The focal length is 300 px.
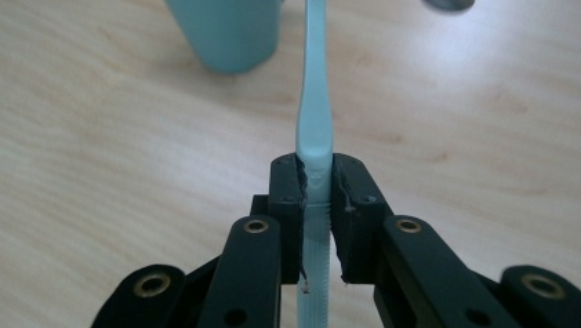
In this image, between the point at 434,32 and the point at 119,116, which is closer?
the point at 119,116

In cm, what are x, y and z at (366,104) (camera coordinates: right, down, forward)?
(5.7, -4.5, 22.6)

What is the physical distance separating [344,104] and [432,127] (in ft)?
0.22

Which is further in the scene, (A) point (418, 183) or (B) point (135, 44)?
(B) point (135, 44)

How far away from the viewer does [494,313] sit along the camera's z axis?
0.05 metres

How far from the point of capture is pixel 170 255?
7.30 inches

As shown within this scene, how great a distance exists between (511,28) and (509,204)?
162 mm

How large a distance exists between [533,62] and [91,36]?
1.218ft

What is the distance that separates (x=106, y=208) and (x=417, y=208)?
204 millimetres

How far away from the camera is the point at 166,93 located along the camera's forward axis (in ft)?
0.77

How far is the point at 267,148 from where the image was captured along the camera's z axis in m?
0.21

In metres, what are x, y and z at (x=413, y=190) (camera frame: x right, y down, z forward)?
(0.081, 0.018, 0.198)

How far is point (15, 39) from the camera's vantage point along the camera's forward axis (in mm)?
262

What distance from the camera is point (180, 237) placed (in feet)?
0.62

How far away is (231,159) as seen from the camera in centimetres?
21.1

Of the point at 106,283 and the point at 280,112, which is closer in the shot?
the point at 106,283

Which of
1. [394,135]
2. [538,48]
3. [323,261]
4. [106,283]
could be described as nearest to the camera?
[323,261]

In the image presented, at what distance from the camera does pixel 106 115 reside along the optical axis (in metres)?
0.23

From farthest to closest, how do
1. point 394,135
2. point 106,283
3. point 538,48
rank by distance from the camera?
point 538,48, point 394,135, point 106,283

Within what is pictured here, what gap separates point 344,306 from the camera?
6.76 inches

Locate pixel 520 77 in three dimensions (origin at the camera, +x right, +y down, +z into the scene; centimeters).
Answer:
(18.1, -6.8, 23.3)

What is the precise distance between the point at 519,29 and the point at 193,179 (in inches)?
11.55

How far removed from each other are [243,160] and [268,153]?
1.8cm
